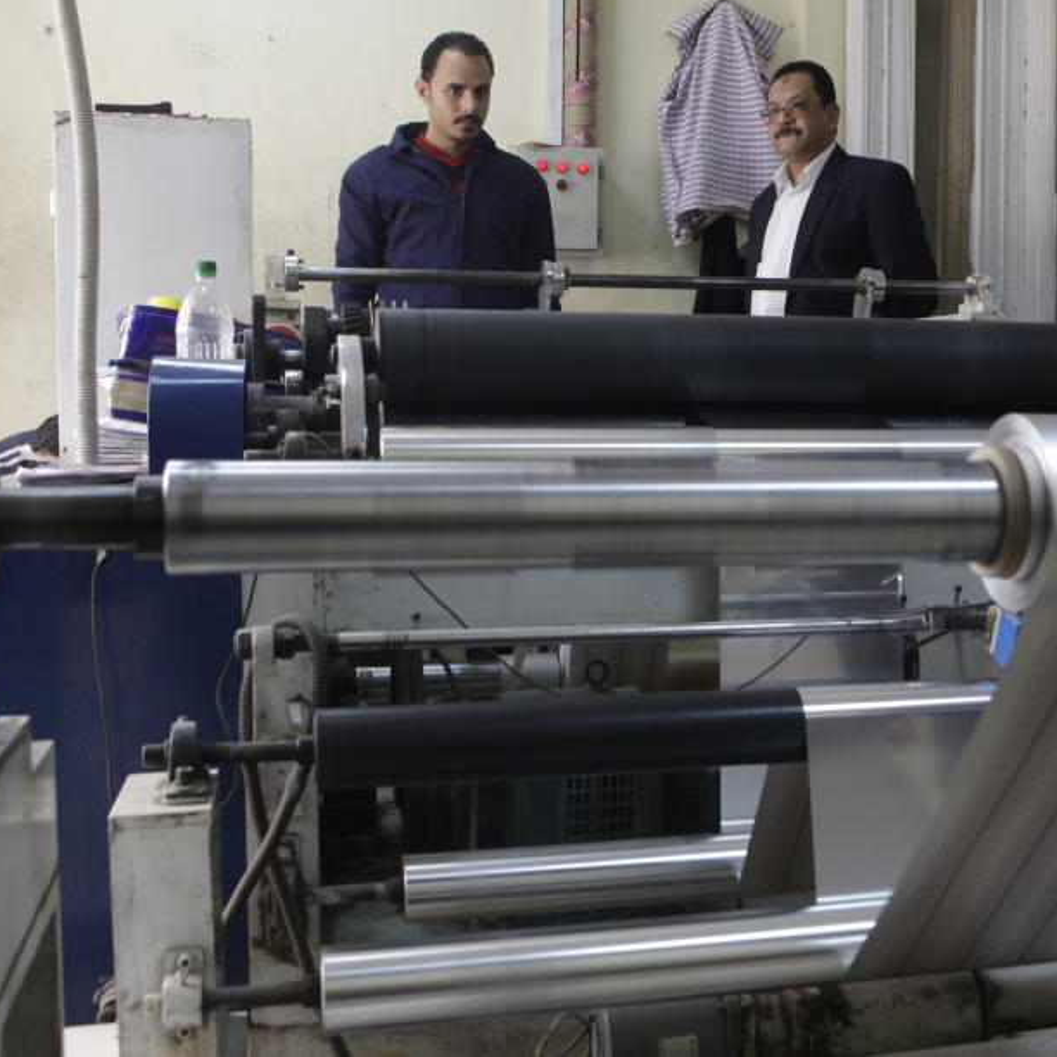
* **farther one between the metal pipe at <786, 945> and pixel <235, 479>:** The metal pipe at <786, 945>
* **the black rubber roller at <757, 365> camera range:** 10.3 feet
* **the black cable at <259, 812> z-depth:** 9.0 feet
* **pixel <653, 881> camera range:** 8.7 feet
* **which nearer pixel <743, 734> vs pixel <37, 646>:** Pixel <743, 734>
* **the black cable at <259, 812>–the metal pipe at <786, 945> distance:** 2.9 feet
